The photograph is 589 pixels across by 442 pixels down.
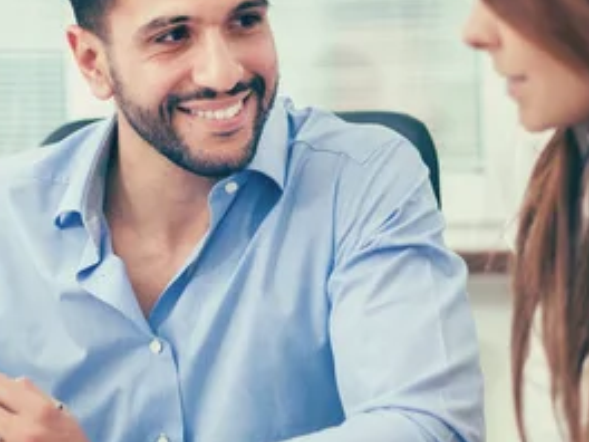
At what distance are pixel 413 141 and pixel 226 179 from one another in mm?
226

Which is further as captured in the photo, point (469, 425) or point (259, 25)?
point (259, 25)

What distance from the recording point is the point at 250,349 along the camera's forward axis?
1.61 meters

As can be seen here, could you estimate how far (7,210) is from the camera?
1.73 metres

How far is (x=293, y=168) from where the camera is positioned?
170 cm

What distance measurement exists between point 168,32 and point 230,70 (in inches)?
3.9

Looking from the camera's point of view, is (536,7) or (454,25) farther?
(454,25)

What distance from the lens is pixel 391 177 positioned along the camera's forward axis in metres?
1.66

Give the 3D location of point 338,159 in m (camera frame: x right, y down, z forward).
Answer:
(0.05, -0.07, 1.70)

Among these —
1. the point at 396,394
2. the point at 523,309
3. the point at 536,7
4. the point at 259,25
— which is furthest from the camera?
the point at 259,25

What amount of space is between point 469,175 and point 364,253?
1.13 metres

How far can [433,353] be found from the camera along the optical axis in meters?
1.49

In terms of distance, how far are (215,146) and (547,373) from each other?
2.39 feet

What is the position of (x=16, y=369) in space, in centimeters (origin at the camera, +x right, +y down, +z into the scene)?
(-31, 16, 169)

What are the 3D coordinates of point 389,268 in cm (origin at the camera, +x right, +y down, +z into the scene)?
(10, 5, 157)

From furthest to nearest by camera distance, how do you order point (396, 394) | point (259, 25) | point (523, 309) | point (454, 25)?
point (454, 25), point (259, 25), point (396, 394), point (523, 309)

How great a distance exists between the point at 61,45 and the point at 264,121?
1122 millimetres

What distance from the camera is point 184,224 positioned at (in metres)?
1.75

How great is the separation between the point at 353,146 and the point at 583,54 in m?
0.83

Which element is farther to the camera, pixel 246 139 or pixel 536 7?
pixel 246 139

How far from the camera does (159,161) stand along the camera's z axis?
177cm

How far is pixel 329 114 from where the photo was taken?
70.2 inches

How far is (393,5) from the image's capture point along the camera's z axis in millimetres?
2679
